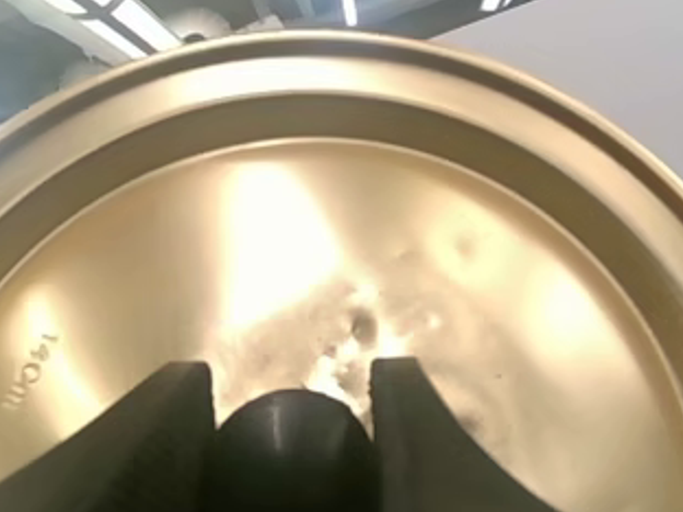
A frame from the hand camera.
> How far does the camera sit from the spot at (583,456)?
14.6 cm
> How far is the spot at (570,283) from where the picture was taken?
15.3 cm
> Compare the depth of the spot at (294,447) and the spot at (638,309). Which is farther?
the spot at (638,309)
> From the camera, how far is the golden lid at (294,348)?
15.3 cm
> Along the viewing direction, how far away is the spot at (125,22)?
353.0 cm
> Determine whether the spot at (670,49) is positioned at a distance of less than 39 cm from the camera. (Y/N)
N
